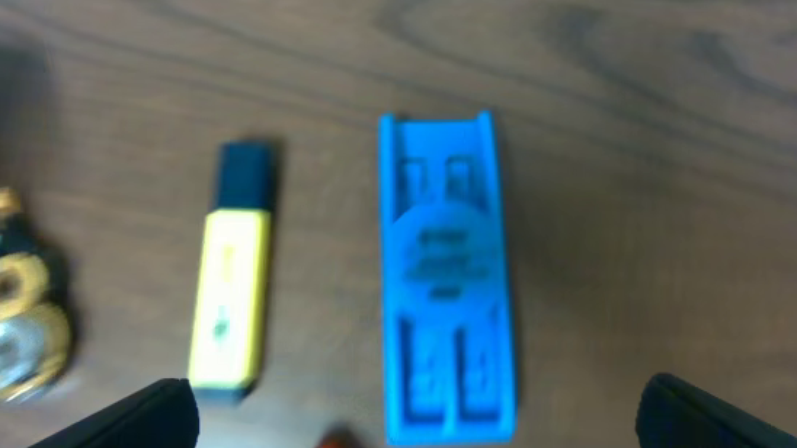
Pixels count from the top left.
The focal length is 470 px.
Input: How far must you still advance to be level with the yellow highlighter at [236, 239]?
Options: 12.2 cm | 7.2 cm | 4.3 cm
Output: 12.2 cm
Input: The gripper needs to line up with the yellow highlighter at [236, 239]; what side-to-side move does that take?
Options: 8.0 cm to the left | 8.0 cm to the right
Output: 8.0 cm to the left
